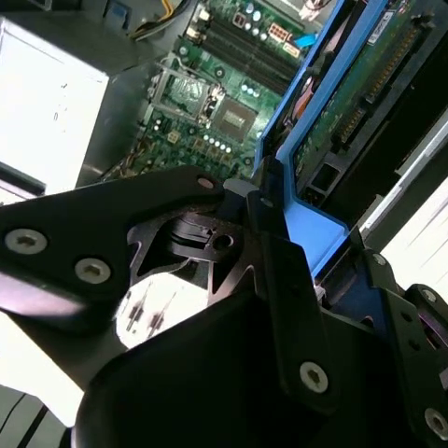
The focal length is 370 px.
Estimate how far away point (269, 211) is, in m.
0.115
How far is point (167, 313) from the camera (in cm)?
60.3
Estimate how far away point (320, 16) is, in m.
0.375
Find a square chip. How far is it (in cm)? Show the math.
Position in the image: (233, 120)
Endpoints: (217, 110), (250, 128)
Size in the image = √((250 - 217)² + (128 - 110)²) = 38 px
Physical size ≈ 4.2 cm
Distance = focal length × physical size / size in the image = 370 × 4.2 / 38 = 40.9 cm
